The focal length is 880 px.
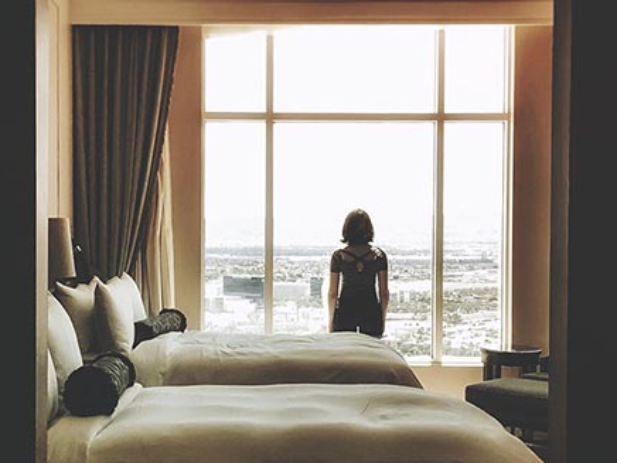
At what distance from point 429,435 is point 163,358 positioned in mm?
1902

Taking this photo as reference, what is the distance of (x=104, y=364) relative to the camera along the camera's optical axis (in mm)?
3429

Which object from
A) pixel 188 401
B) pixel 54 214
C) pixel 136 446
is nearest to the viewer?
pixel 136 446

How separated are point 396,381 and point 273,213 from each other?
2.77 metres

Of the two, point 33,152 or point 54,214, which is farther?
point 54,214

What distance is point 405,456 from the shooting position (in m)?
2.81

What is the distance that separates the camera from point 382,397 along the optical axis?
138 inches

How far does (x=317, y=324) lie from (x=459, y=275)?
3.86 feet

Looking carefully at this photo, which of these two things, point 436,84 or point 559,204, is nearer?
point 559,204

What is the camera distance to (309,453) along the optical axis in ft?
9.28

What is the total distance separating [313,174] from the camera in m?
6.84

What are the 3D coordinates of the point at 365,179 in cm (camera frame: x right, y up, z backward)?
(45, 41, -685)

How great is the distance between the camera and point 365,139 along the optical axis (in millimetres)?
6843

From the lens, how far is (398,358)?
450 cm

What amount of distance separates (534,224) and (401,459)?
13.8 ft

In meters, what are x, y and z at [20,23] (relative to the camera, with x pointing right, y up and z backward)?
(-0.51, 0.37, -1.56)

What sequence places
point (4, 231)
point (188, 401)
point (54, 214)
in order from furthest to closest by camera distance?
point (54, 214), point (188, 401), point (4, 231)

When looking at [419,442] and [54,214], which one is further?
[54,214]

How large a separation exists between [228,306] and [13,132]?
534cm

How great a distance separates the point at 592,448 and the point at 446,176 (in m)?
5.35

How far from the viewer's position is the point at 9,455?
159cm

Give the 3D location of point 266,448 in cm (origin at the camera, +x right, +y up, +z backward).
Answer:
(-13, -70, -282)

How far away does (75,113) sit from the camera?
20.7ft
